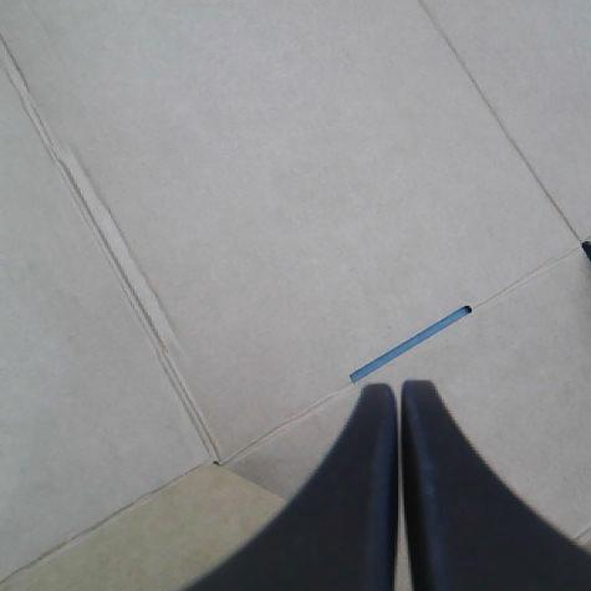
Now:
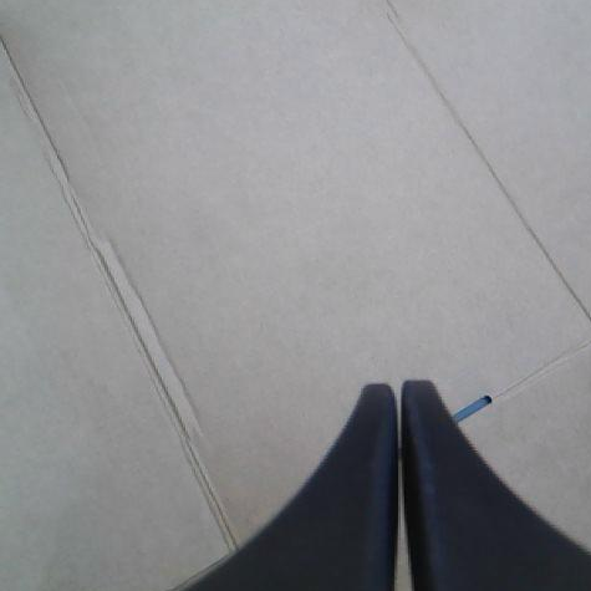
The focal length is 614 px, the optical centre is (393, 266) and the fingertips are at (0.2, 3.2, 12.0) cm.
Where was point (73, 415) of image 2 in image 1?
[43, 324]
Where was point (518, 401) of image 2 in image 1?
[498, 310]
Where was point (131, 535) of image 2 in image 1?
[108, 440]
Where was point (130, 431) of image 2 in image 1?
[103, 341]
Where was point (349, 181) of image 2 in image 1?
[324, 90]
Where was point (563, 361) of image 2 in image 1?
[543, 271]
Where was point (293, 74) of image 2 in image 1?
out of view
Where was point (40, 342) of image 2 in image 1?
[4, 253]
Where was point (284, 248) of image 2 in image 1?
[257, 160]
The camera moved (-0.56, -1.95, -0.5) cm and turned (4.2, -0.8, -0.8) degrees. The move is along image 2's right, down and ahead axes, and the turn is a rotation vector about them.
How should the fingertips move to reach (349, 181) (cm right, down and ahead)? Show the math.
Match in image 1: (324, 90)
Lens distortion: small
With the camera's turn undone = (324, 90) rotated by (-4.2, 0.8, 0.8) degrees = (336, 137)
Disparity in y = 137 − 181 = -44 px
Pixels from centre = 137 − 266 = -129 px
Depth = (focal length × move down − pixels from centre × move ahead) / disparity = (614 × (-1.95) − (-129) × (-0.5)) / (-44) = (-1197.3 − 64.5) / (-44) = -1261.8 / (-44) = 28.7 cm
Right of the camera = (x − centre x) × depth / focal length = (349 − 393) × 28.7 / 614 = -2.1 cm
Down from the camera = (y − centre y) × depth / focal length = (181 − 266) × 28.7 / 614 = -4.0 cm
Offset = (right, down, depth) − fingertips = (-2.1, -4.0, 28.7) − (0.2, 3.2, 12.0) = (-2.3, -7.2, 16.7) cm
Would closing now pinch that exact spot? no
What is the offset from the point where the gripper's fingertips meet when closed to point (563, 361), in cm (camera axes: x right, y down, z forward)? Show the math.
Match in image 1: (543, 271)
Lens distortion: small
With the camera's turn undone = (543, 271) rotated by (-4.2, 0.8, 0.8) degrees = (552, 318)
Disparity in y = 318 − 361 = -43 px
Pixels from centre = 318 − 266 = 52 px
Depth = (focal length × move down − pixels from centre × move ahead) / disparity = (614 × (-1.95) − 52 × (-0.5)) / (-43) = (-1197.3 − (-26)) / (-43) = -1171.3 / (-43) = 27.2 cm
Right of the camera = (x − centre x) × depth / focal length = (563 − 393) × 27.2 / 614 = 7.5 cm
Down from the camera = (y − centre y) × depth / focal length = (361 − 266) × 27.2 / 614 = 4.2 cm
Offset = (right, down, depth) − fingertips = (7.5, 4.2, 27.2) − (0.2, 3.2, 12.0) = (7.3, 1.0, 15.2) cm
Would closing now pinch that exact spot? no
